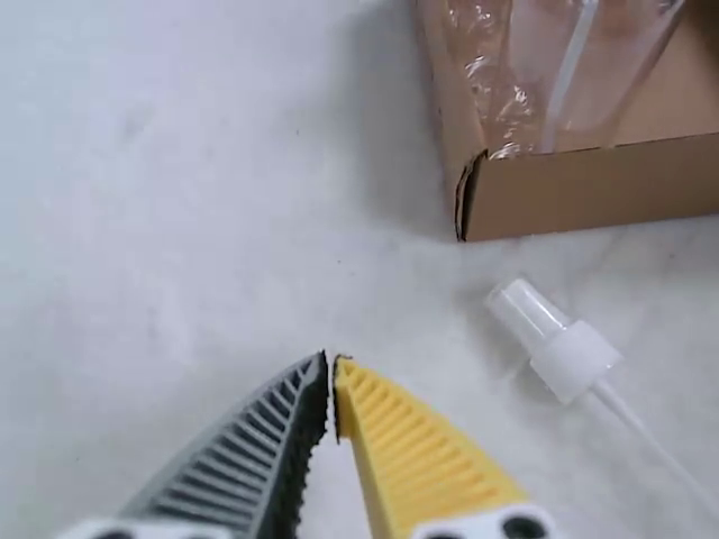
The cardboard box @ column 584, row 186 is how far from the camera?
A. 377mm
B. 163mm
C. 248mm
B.
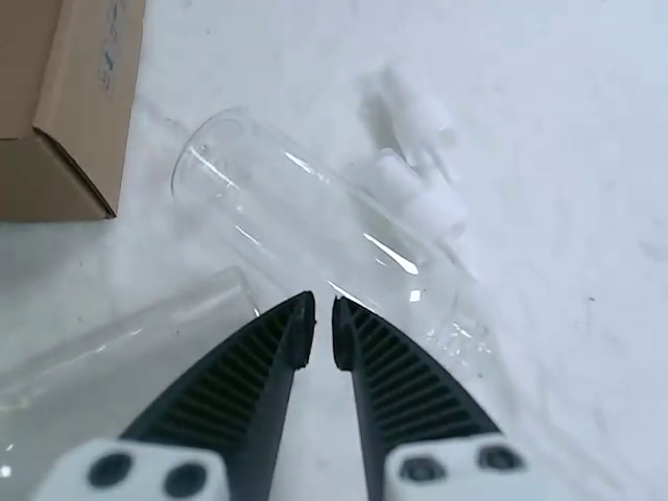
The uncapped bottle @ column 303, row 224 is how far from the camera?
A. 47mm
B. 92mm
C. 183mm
C.
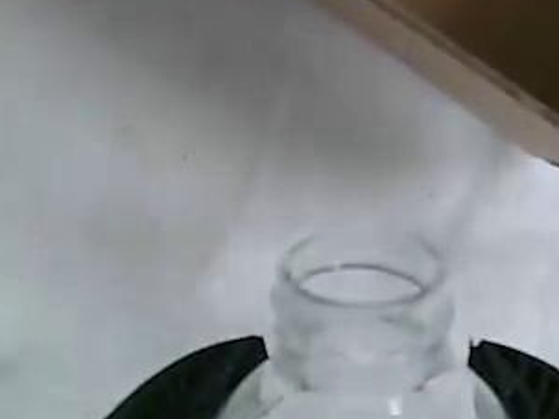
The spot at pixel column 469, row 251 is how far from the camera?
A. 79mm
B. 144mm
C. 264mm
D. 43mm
B.
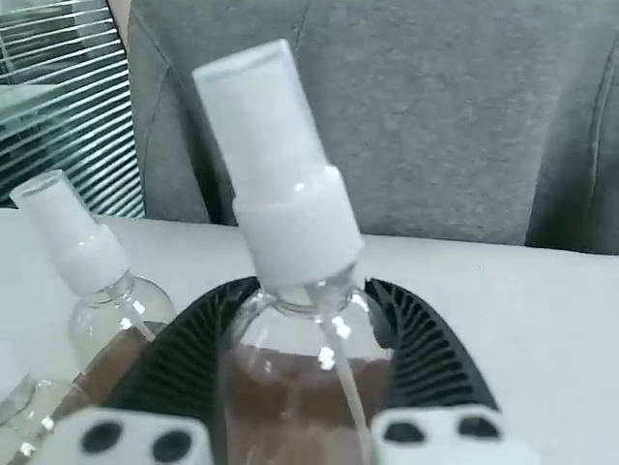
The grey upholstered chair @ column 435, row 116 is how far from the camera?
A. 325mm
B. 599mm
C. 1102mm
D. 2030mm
A.
